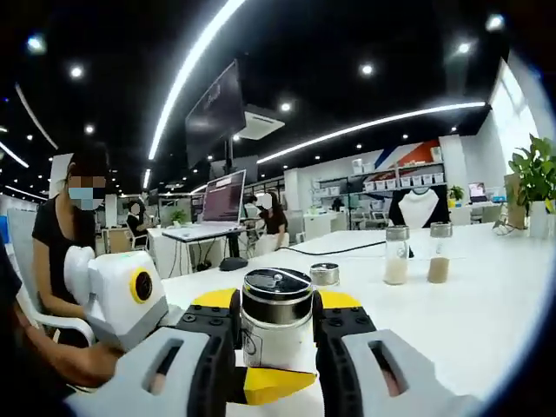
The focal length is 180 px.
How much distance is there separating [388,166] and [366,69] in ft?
11.814

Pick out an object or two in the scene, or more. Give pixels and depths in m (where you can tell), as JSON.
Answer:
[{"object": "monitor", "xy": [224, 196], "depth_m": 0.826}, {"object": "black ceiling", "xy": [365, 35]}, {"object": "white table", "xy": [486, 304]}, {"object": "person", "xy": [65, 234]}]

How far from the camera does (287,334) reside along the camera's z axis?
0.293 ft

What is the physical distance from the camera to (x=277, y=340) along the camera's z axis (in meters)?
0.088

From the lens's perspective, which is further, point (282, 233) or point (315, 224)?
point (315, 224)

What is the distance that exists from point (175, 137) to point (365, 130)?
4771 millimetres

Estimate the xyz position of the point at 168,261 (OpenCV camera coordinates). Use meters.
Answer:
(-1.167, 0.575, 1.703)

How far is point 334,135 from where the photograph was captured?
3799 mm

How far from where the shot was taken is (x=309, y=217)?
3602 millimetres

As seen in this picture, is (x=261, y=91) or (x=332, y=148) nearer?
(x=261, y=91)

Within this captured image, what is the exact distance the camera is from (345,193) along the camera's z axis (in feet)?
12.581

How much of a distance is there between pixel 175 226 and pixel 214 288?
2.760 meters

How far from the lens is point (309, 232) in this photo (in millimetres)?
3587

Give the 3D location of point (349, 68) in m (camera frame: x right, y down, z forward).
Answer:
(1.079, -2.053, 1.943)

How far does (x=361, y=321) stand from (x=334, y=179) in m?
5.624

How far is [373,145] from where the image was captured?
4.765 m

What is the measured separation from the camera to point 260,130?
3.346 metres

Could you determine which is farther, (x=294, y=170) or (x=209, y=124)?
(x=294, y=170)
